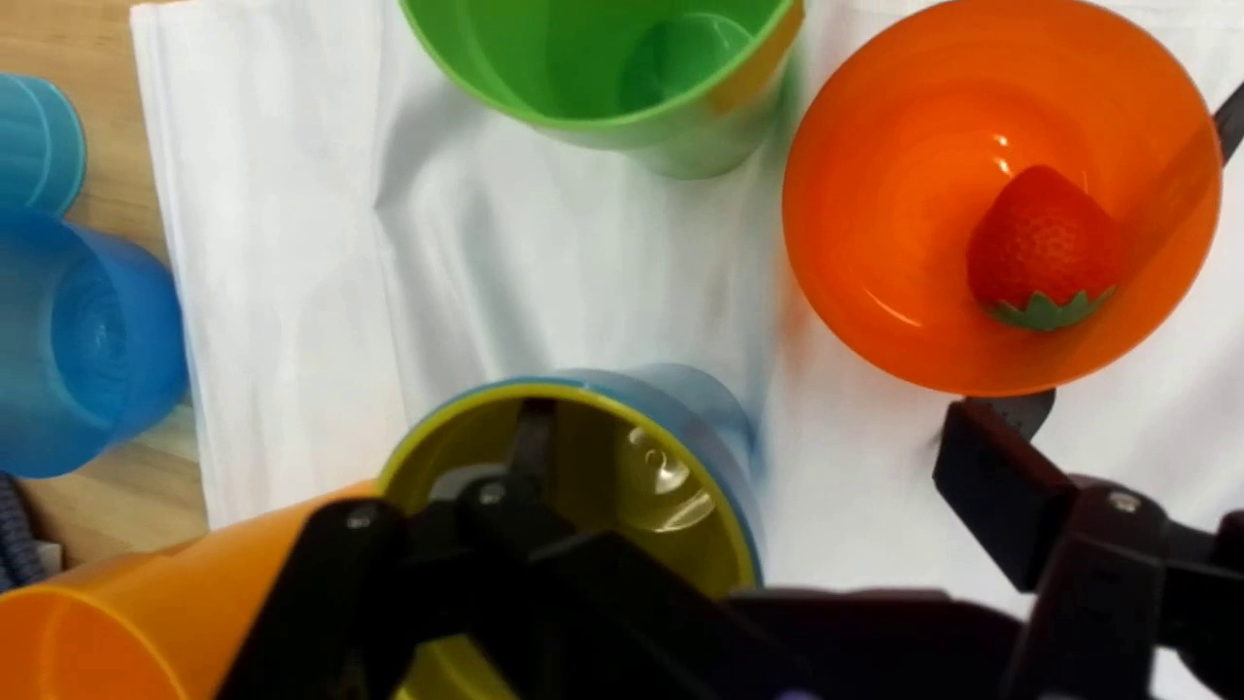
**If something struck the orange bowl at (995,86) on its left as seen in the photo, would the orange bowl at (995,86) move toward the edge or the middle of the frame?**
the edge

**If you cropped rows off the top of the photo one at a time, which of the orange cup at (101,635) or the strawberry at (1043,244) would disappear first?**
the strawberry

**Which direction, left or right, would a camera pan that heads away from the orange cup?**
right

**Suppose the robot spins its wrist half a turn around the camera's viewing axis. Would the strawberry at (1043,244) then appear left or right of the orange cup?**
left

